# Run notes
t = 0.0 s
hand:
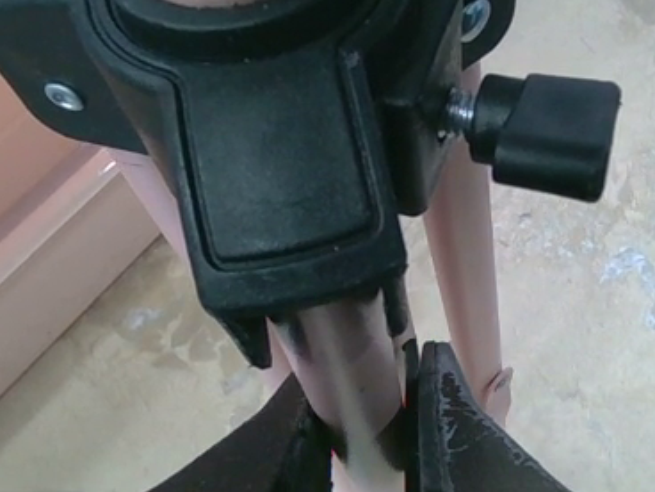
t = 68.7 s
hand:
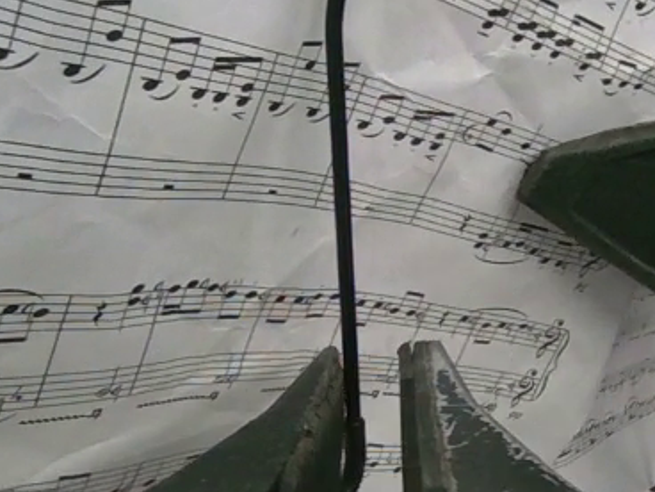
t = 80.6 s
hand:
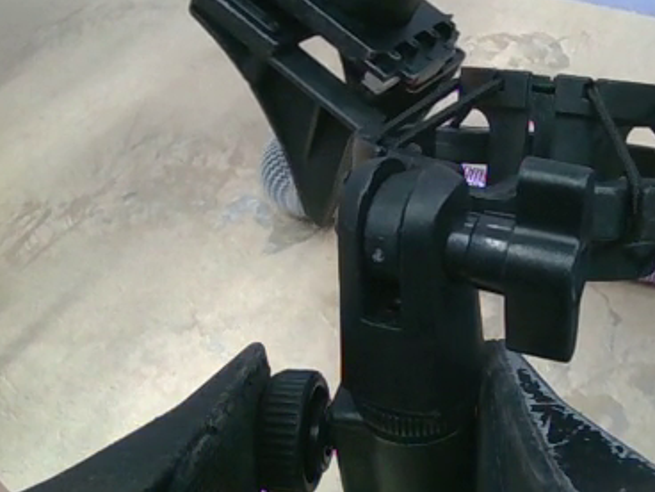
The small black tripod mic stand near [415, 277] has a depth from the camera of 10.9 centimeters.
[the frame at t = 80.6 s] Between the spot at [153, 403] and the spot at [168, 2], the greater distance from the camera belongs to the spot at [168, 2].
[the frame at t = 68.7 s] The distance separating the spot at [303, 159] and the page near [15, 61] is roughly 5.2 centimeters.
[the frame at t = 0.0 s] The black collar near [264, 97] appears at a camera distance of 8.4 centimeters.
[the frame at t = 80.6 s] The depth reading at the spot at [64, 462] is 32.8 centimeters.
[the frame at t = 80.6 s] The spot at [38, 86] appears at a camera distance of 55.0 centimeters.
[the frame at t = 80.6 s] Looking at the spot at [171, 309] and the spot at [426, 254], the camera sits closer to the spot at [426, 254].
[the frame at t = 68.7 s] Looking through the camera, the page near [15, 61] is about 10.4 centimeters away.
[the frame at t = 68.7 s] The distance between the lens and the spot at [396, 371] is 18.1 centimeters.
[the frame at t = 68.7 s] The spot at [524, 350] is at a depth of 19.9 centimeters.
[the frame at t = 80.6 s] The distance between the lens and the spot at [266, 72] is 35.1 centimeters.
